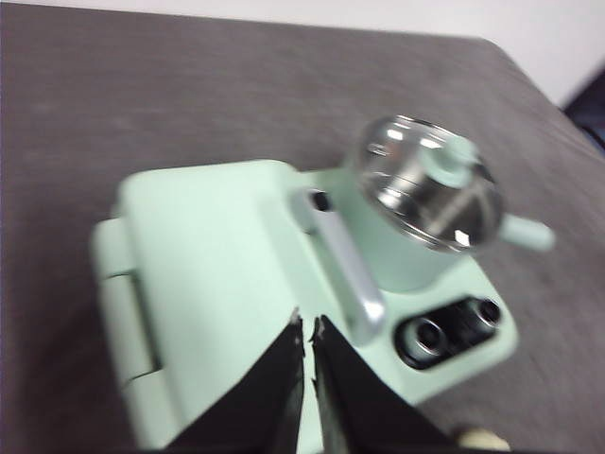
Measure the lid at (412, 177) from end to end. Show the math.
Physical span ≈ 14.5 cm
Endpoints: (357, 153), (501, 216)
Apparent span = sqrt((501 - 357)^2 + (216 - 153)^2) = 157 px
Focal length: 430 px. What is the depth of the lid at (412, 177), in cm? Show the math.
Depth = focal length * physical span / apparent span = 430 * 14.5 / 157 = 39.7 cm
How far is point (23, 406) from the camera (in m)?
0.317
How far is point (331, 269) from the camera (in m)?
0.352
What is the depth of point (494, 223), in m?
0.391
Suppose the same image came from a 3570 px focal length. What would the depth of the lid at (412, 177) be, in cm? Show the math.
Depth = focal length * physical span / apparent span = 3570 * 14.5 / 157 = 329.7 cm
